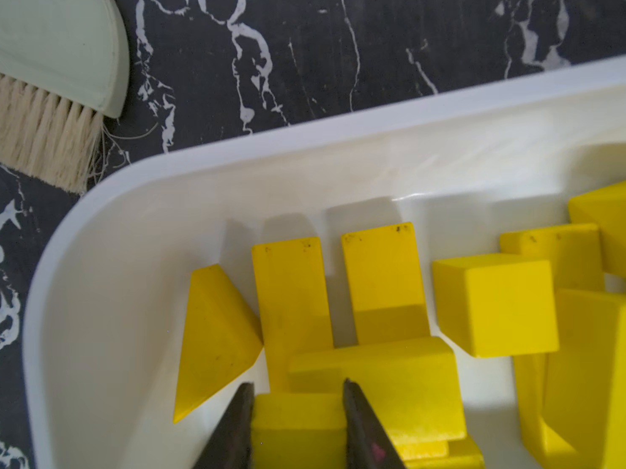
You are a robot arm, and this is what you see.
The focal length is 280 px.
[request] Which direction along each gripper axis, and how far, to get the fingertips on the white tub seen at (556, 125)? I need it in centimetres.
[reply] 6.8 cm to the right; 7.9 cm up; 1.8 cm forward.
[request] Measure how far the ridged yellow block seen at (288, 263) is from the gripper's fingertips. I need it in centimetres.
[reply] 4.7 cm.
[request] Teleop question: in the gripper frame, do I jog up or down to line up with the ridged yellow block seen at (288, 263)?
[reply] Up.
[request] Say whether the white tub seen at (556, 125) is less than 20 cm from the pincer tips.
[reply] Yes.
